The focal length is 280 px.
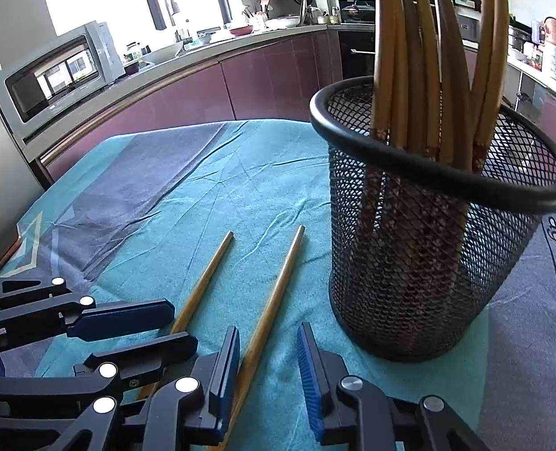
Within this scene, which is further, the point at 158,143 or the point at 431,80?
the point at 158,143

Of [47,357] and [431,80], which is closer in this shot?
[431,80]

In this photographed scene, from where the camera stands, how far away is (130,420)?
0.055 metres

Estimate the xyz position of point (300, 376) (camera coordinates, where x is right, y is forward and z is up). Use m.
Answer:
(0.010, 0.100, -0.062)

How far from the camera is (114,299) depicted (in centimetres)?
15.0

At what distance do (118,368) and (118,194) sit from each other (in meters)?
0.213

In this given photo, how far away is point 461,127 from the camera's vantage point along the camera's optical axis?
82 millimetres

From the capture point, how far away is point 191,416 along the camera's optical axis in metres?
0.060

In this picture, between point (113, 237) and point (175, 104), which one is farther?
point (175, 104)

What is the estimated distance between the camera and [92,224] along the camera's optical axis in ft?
0.719

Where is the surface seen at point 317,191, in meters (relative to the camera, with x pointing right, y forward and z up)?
(0.028, 0.195, 0.025)

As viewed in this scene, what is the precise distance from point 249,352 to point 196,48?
1636 mm

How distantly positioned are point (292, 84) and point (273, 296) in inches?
62.31

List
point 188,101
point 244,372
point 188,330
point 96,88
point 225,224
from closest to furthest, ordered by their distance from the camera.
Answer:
1. point 244,372
2. point 188,330
3. point 225,224
4. point 96,88
5. point 188,101

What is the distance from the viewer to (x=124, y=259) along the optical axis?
17.6 cm

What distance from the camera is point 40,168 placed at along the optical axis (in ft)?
1.396

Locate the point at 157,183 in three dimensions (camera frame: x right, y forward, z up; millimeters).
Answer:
(-115, 245, 44)

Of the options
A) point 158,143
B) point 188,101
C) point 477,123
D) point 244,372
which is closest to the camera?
point 477,123

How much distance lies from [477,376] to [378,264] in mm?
81

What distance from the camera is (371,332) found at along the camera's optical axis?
10.2 centimetres

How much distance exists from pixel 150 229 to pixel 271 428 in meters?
0.164

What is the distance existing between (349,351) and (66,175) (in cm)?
46.8

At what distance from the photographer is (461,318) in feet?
0.271
